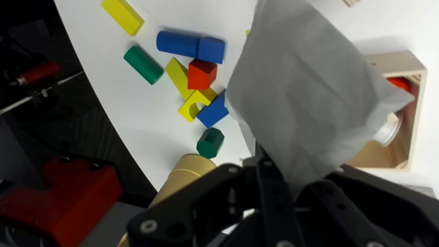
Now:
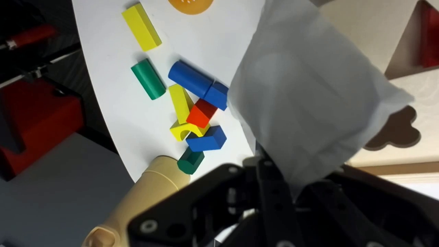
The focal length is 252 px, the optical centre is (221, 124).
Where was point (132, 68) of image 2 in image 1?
[124, 56]
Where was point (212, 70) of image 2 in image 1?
[198, 27]
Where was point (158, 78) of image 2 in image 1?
[152, 61]
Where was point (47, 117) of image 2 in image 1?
[88, 191]
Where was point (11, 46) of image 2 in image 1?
[21, 82]
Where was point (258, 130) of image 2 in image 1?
moved
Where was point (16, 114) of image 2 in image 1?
[61, 195]
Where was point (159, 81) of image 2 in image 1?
[154, 63]
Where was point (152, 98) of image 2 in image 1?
[151, 82]
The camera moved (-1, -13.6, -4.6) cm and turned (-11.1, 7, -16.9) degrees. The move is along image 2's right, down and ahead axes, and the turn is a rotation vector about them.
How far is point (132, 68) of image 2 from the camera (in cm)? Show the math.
In image 1: (124, 56)
Lens distortion: small
Corrected for the turn = (124, 56) rotated by (11.1, -7, 16.9) degrees = (112, -40)
Parallax in y = -40 − 68 = -108 px
Pixels from centre = -40 − 124 = -164 px
Depth = (focal length × move down − pixels from centre × move ahead) ÷ parallax = (252 × (-13.6) − (-164) × (-4.6)) ÷ (-108) = (-3427.2 − 754.4) ÷ (-108) = -4181.6 ÷ (-108) = 38.7 cm
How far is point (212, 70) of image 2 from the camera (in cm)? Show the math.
In image 1: (198, 27)
Lens distortion: small
Corrected for the turn = (198, 27) rotated by (11.1, -7, 16.9) degrees = (203, -43)
Parallax in y = -43 − 70 = -113 px
Pixels from centre = -43 − 124 = -167 px
Depth = (focal length × move down − pixels from centre × move ahead) ÷ parallax = (252 × (-13.6) − (-167) × (-4.6)) ÷ (-113) = (-3427.2 − 768.2) ÷ (-113) = -4195.4 ÷ (-113) = 37.1 cm
